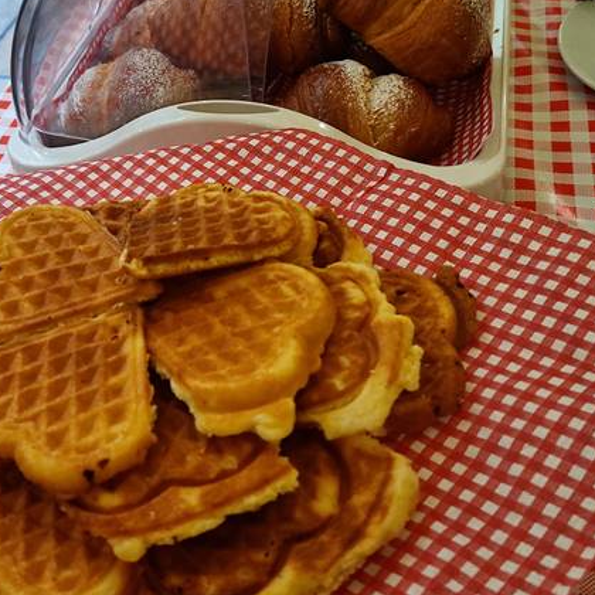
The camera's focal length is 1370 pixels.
The croissant at (225,19) — depth? Give it in m. Format: JSON -> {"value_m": 0.843}
What distance separates the golden brown waffle at (286,546) from the camera? Give it in m. Format: JSON -> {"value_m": 0.583}
Estimate how far from the lens the baked bun at (371,108) is. Give it in m. Format: JSON -> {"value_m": 0.833}
Say the depth of the surface at (187,122). Give it in m. Format: JSON -> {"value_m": 0.814}
What's the distance to the surface at (109,578) from the camera position? Give it in m. Format: JSON -> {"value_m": 0.579}
please estimate depth for the surface at (522,26)
Give it in m. Format: JSON -> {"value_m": 0.971}
